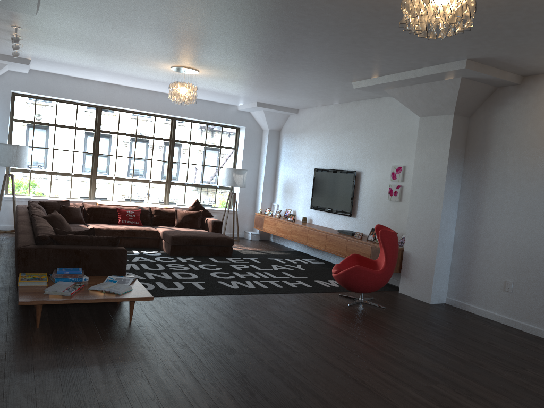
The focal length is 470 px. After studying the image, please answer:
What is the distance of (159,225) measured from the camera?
9.02 m

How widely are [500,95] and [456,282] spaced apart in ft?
8.17

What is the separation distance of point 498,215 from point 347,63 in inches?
105

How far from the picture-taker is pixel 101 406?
285 centimetres

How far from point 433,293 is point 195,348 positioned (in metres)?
3.71

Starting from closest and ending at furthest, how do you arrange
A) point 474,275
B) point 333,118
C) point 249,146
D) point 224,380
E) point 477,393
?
1. point 224,380
2. point 477,393
3. point 474,275
4. point 333,118
5. point 249,146

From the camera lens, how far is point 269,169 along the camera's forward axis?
1085 cm

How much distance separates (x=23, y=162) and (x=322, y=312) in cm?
612

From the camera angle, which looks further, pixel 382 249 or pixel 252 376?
pixel 382 249

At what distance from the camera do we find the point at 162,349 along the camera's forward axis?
3815 mm

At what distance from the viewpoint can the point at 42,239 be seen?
15.8 ft

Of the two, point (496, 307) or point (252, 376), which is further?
point (496, 307)

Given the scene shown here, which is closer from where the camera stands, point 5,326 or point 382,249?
point 5,326

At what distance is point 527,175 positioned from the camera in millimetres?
5567

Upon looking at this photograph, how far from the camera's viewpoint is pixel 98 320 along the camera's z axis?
435cm

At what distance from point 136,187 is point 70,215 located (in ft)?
7.60

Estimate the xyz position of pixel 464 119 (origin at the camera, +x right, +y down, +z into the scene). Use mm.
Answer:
(2573, -1132, 6296)

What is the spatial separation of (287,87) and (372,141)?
67.4 inches

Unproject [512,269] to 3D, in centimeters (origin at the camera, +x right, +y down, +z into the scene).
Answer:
(289, 78, 566)

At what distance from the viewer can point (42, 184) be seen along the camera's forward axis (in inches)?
365

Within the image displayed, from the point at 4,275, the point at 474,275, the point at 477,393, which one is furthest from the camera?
the point at 474,275

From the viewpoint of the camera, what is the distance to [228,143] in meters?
11.0

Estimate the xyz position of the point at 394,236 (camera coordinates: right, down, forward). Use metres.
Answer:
(1.51, 0.40, 5.80)
